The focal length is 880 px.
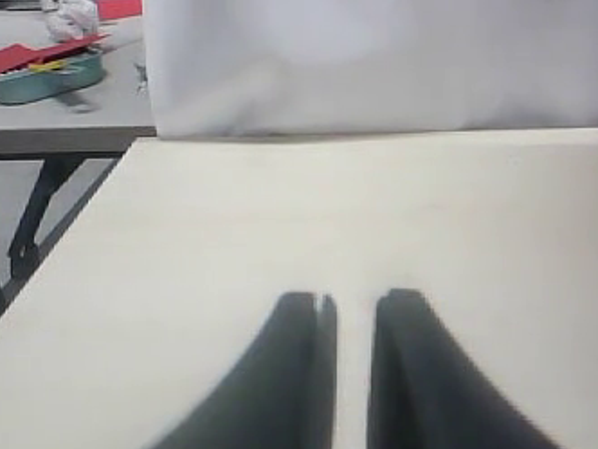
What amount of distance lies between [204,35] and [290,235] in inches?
7.60

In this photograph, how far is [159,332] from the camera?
1.662 ft

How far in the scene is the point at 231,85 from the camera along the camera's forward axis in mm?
702

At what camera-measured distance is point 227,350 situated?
0.481 m

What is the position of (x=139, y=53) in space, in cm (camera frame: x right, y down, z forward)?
(-20.4, -22.0, 114.3)

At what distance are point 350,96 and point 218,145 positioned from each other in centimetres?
11.6

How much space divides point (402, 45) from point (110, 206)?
0.809 feet

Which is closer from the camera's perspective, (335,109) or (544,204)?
(544,204)

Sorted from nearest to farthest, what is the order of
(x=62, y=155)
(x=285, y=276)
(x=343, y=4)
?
(x=285, y=276), (x=343, y=4), (x=62, y=155)

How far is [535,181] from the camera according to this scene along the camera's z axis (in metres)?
0.598

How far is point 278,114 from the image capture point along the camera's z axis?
2.326 feet

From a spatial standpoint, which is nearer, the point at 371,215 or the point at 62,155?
the point at 371,215

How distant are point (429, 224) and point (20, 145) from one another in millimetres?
572

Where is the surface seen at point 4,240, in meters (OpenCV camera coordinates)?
(-0.724, 0.036, 2.264)

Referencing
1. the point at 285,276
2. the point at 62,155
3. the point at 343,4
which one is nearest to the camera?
the point at 285,276

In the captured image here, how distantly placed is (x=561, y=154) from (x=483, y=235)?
0.126 meters

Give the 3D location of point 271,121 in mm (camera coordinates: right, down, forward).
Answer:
(-23, -83, 714)

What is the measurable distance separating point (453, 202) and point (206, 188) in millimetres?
185

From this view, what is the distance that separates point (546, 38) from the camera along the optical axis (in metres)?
0.642

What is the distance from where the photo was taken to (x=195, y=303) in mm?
525

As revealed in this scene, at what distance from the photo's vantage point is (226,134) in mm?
727

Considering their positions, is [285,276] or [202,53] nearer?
[285,276]

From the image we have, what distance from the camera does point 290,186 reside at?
64.4 cm
